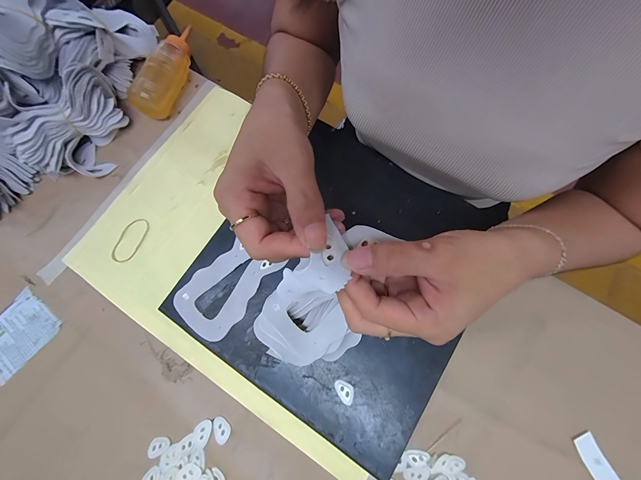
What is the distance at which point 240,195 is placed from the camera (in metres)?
0.171

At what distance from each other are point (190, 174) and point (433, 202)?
0.319 m

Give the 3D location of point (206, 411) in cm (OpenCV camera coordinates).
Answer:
(-12.6, 19.0, 32.3)

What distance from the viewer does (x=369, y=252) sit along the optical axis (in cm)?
16.7

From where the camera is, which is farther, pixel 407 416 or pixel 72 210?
pixel 72 210

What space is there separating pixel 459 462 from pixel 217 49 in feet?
5.440

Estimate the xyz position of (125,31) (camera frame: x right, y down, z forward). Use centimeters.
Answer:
(-27.8, -29.7, 41.6)

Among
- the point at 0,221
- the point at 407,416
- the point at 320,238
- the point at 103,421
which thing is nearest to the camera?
the point at 320,238

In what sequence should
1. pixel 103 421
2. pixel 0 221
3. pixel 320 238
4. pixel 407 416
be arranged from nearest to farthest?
1. pixel 320 238
2. pixel 407 416
3. pixel 103 421
4. pixel 0 221

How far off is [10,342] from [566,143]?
1.932 ft

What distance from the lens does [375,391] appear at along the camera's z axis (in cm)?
30.4

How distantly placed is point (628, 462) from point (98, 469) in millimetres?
558

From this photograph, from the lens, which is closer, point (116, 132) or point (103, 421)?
point (103, 421)

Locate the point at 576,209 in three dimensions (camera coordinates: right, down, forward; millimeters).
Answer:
(221, -26, 252)

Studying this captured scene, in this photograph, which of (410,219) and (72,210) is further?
(72,210)

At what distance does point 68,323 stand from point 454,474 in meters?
0.465

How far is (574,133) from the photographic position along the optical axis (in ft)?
0.651

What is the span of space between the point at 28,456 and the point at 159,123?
426mm

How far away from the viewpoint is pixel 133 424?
325 millimetres

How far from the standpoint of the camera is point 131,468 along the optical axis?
31.4 cm

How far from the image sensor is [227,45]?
1367mm

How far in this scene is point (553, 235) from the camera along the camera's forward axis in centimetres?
20.8

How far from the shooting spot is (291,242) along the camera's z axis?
0.568 feet
